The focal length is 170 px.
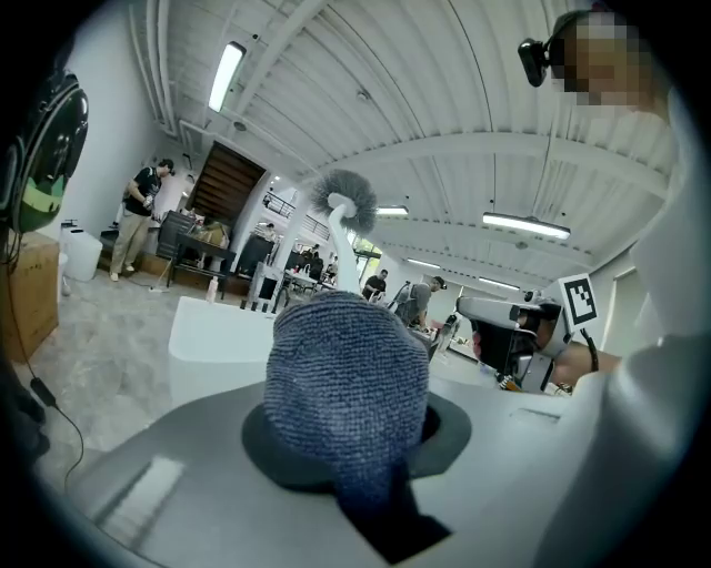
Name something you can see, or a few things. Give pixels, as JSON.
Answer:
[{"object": "dark blue cloth", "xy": [347, 378]}]

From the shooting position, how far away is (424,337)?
6.500 ft
